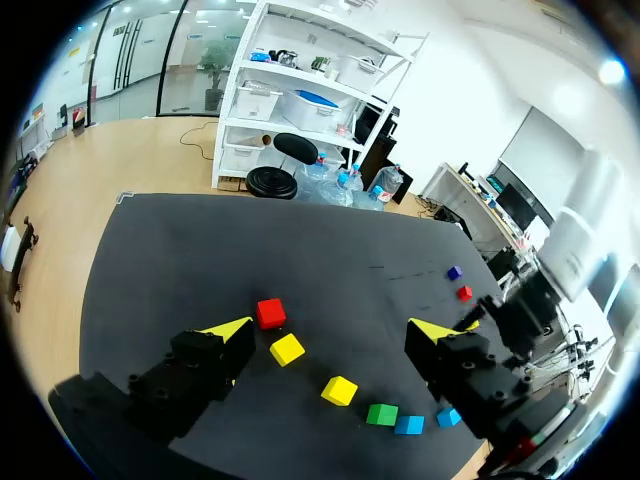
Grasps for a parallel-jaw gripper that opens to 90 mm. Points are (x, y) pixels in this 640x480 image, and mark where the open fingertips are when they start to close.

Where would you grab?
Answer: [[250, 320], [286, 314]]

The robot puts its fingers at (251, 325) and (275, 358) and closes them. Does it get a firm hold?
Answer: No

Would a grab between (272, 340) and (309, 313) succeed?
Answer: No

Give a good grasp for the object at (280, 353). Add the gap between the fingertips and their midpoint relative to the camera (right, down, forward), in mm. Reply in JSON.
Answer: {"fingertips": [[267, 363], [300, 341]], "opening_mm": 55, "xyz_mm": [-57, 138, 240]}

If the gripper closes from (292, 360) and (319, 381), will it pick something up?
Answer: No

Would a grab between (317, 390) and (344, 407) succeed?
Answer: Yes

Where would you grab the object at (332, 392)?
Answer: [[315, 379], [353, 403]]

